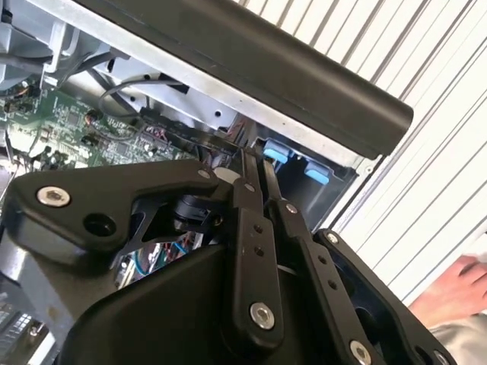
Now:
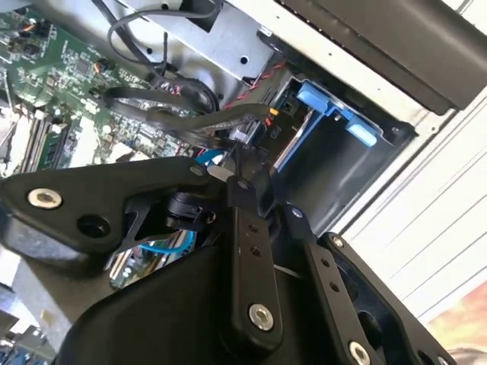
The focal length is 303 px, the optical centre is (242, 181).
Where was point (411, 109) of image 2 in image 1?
[350, 158]
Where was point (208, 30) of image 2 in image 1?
[185, 92]
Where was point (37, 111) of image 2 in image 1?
[35, 162]
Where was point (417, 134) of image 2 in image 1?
[358, 175]
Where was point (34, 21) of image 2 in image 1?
[26, 84]
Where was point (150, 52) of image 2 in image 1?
[133, 99]
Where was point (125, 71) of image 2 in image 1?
[113, 118]
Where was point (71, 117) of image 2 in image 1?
[65, 162]
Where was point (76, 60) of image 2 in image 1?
[67, 113]
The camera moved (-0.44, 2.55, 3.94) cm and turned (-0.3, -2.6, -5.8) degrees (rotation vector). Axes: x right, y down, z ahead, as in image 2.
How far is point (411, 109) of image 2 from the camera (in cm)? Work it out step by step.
Match in image 1: (350, 158)
Lens distortion: small
Without the rotation = (350, 158) rotated by (0.3, 2.6, 5.8) degrees = (368, 168)
Parallax in y = 168 - 109 = 59 px
Pixels from centre = 168 - 181 = -13 px
Depth = (focal length · move down - pixels from centre · move ahead) / parallax = (303 · 2.55 - (-13) · 3.94) / 59 = (772.65 - (-51.22)) / 59 = 823.87 / 59 = 14.0 cm
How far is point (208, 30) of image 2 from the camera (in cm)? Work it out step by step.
Match in image 1: (185, 92)
Lens distortion: small
Without the rotation = (185, 92) rotated by (0.3, 2.6, 5.8) degrees = (208, 86)
Parallax in y = 86 - 30 = 56 px
Pixels from centre = 86 - 181 = -95 px
Depth = (focal length · move down - pixels from centre · move ahead) / parallax = (303 · 2.55 - (-95) · 3.94) / 56 = (772.65 - (-374.3)) / 56 = 1146.95 / 56 = 20.5 cm
